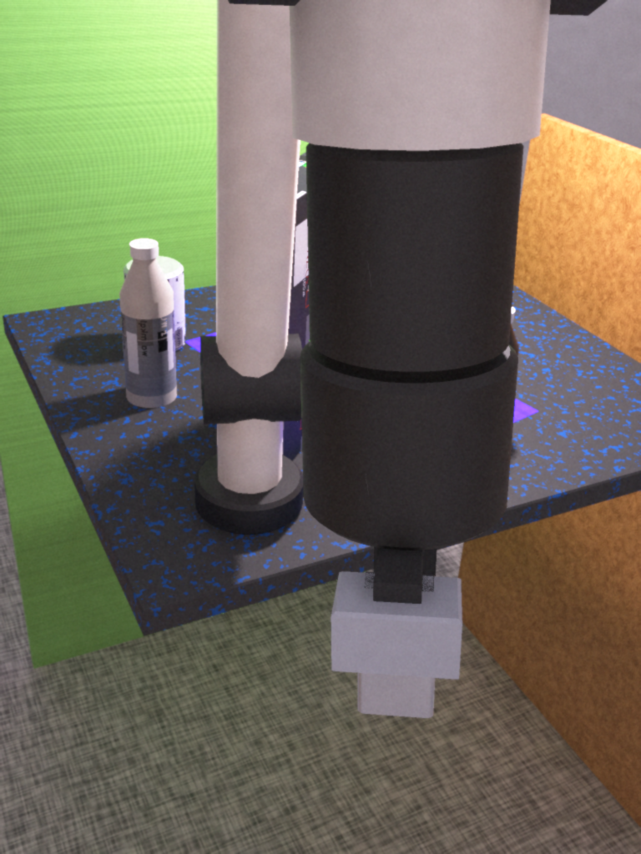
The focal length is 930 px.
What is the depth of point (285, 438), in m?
0.962
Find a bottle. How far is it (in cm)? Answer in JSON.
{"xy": [148, 329], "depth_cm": 103.0}
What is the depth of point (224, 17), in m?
0.627
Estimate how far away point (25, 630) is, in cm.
196.9
